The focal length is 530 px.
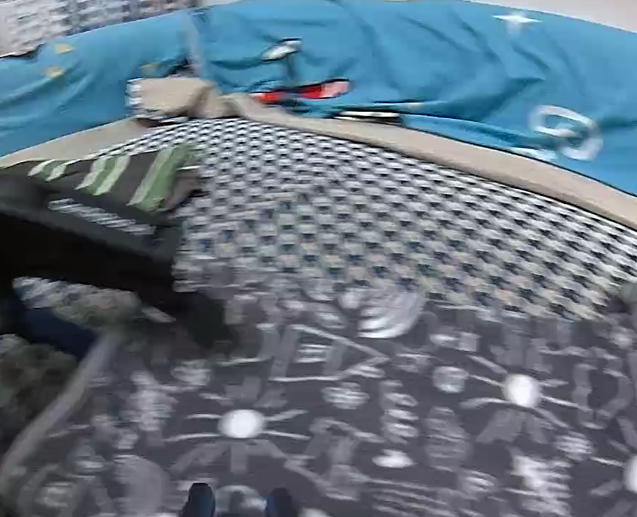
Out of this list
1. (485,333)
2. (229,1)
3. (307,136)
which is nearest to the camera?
(485,333)

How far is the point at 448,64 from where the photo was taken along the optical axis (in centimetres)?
57.4

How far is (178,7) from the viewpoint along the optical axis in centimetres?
90.8

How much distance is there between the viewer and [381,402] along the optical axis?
0.774 ft

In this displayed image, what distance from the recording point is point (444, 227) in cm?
44.0

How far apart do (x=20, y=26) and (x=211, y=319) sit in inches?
28.72

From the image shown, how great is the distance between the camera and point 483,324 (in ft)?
0.892

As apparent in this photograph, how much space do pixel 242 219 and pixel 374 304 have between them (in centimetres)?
20.3

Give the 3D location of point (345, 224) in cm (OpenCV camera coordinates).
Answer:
(2.3, -2.9, 45.3)

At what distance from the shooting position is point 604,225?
43.8 centimetres

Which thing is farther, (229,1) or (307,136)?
(229,1)

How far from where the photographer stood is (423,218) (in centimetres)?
45.4

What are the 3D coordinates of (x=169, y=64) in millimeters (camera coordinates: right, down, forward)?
(-219, -314, 791)

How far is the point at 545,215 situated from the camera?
1.480 feet

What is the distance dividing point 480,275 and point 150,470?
26.8cm

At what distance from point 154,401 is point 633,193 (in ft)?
1.494

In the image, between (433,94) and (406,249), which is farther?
(433,94)

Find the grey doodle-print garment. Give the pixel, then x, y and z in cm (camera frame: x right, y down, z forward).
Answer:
(487,422), at (7.9, 7.1, 23.2)
